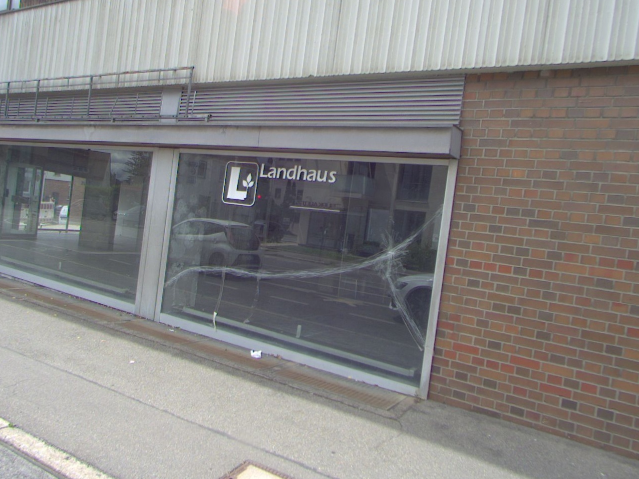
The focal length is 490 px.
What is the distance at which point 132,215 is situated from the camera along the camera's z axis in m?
20.6

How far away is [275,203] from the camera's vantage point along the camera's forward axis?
63.1 feet

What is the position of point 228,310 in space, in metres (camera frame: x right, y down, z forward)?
(-1.39, 1.04, 7.43)

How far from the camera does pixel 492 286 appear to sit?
15.0 feet

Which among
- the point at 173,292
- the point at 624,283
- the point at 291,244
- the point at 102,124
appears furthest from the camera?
the point at 291,244

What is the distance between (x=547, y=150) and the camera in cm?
439

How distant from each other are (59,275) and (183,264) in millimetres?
2646

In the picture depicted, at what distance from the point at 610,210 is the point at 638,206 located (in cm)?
19

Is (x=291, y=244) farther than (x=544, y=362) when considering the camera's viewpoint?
Yes

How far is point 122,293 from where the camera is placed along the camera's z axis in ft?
23.4

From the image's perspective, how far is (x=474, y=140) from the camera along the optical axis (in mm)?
4661

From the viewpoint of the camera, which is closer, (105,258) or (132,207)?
(105,258)

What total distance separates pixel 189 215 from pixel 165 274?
2.79ft

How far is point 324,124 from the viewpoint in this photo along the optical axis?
16.4 feet

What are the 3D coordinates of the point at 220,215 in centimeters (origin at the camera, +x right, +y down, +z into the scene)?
(-266, -61, 1308)

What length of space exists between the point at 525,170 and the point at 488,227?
1.86ft

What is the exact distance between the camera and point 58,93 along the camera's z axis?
7.65 metres

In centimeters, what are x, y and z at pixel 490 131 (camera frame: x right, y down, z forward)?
(154, -95, 463)

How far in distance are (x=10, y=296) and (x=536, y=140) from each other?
7.13 metres

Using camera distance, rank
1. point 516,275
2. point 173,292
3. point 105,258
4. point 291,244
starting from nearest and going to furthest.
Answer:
1. point 516,275
2. point 173,292
3. point 105,258
4. point 291,244

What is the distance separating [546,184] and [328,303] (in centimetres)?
589

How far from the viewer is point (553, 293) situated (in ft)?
14.2

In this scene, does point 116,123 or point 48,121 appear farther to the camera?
point 48,121
